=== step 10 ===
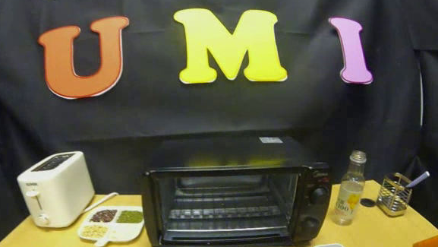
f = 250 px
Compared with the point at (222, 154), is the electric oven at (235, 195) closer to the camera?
No.
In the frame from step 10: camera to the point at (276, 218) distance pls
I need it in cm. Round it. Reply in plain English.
The camera is 44 centimeters from the point at (276, 218).
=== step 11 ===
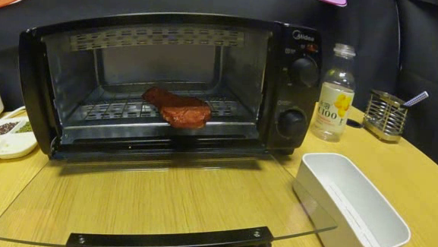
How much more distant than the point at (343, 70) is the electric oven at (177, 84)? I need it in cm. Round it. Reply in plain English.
by 9 centimeters
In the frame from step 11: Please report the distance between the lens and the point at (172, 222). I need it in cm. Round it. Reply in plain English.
It's roughly 19 centimeters from the lens.
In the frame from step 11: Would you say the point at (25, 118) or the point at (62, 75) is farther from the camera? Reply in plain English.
My answer is the point at (25, 118).
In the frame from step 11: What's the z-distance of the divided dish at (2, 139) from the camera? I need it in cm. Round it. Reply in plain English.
It's 26 centimeters away.
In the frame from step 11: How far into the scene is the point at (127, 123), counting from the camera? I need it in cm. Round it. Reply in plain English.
Estimated at 27 centimeters.
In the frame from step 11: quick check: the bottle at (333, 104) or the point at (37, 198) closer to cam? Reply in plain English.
The point at (37, 198), I think.
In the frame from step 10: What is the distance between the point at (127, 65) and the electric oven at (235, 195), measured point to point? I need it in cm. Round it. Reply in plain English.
I'd say 50 centimeters.
